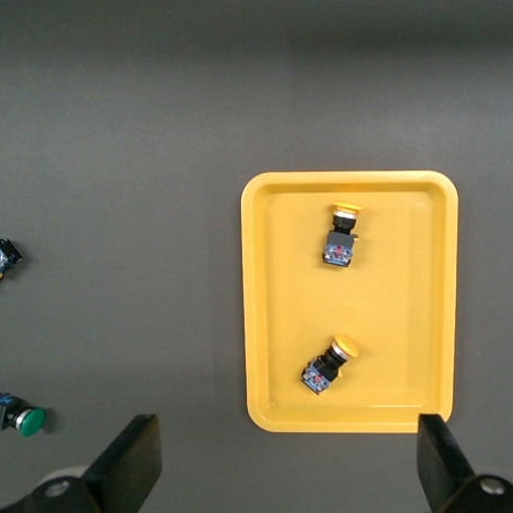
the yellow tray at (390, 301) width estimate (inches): 10.4
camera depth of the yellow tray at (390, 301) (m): 0.575
